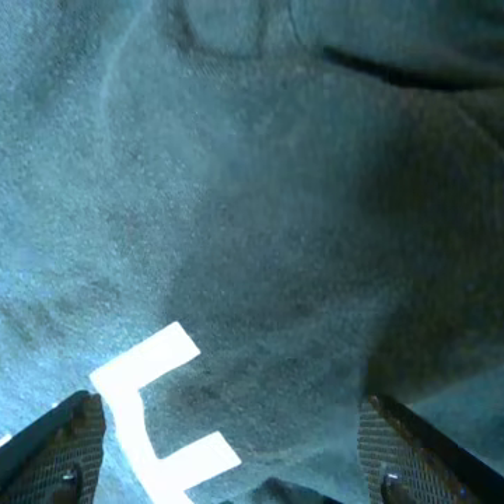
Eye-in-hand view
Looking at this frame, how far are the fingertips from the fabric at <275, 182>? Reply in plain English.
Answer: Close to 5.3 centimeters.
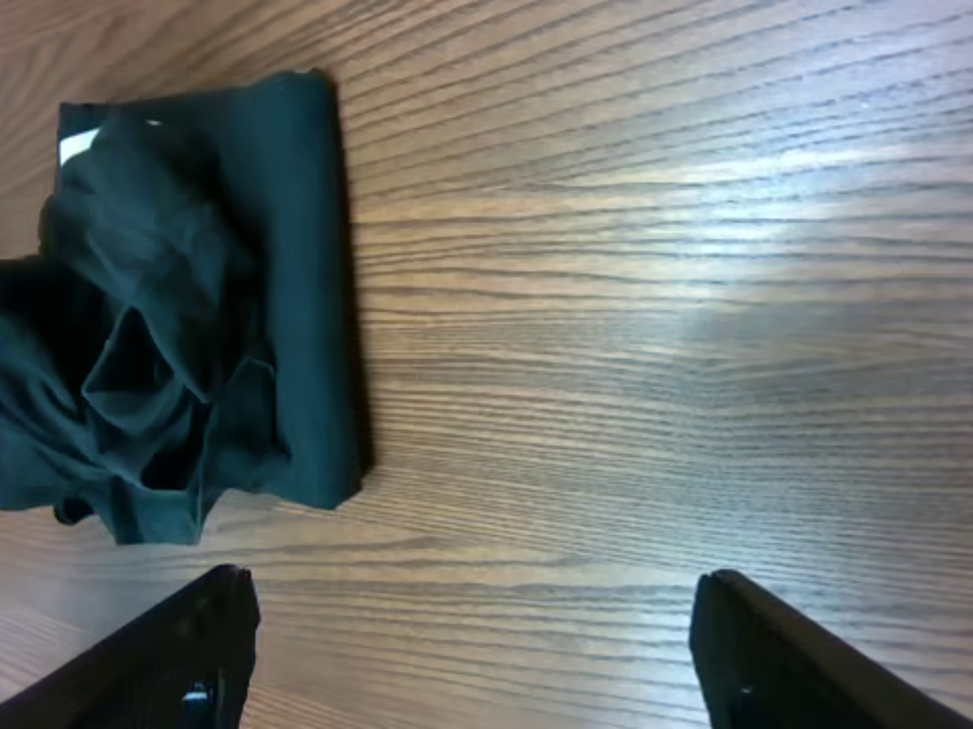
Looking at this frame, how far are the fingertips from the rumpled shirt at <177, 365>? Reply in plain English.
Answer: Close to 23.4 centimeters.
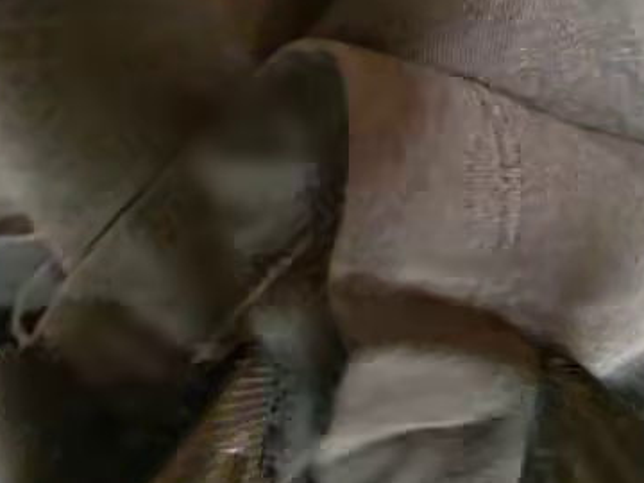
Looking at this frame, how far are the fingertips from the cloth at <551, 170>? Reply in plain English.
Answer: Close to 4.2 centimeters.
